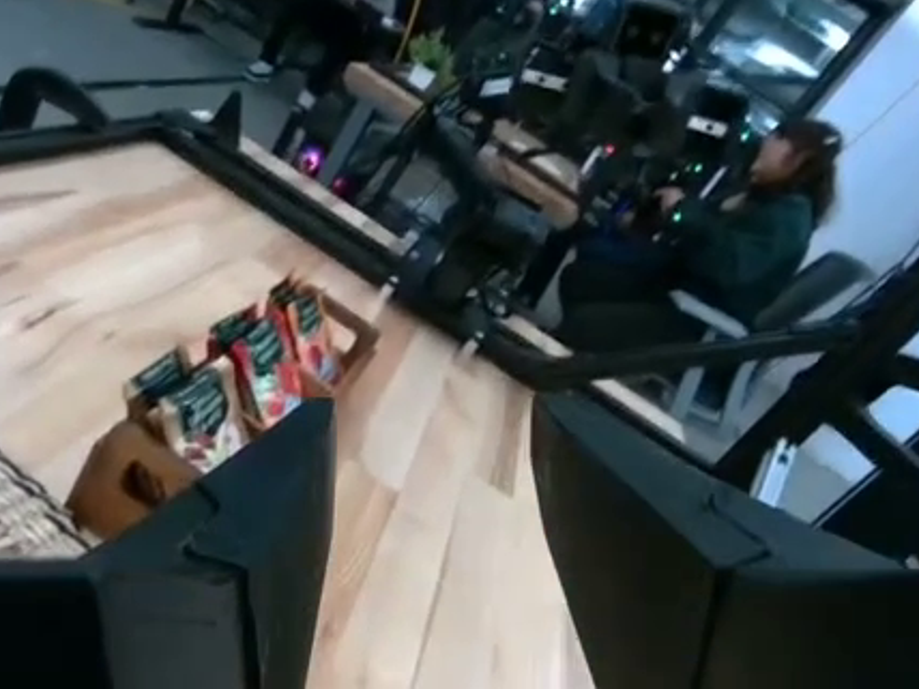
How far are you from the wooden tray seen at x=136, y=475? Measure from the fingertips. A rough figure will do.
Answer: about 25 centimetres
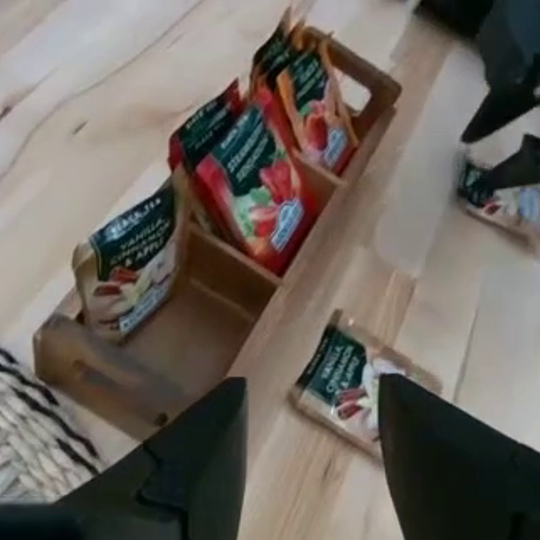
How far are you from the wooden tray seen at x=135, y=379? Measure from the fingertips. A rough figure will do.
Answer: about 10 centimetres
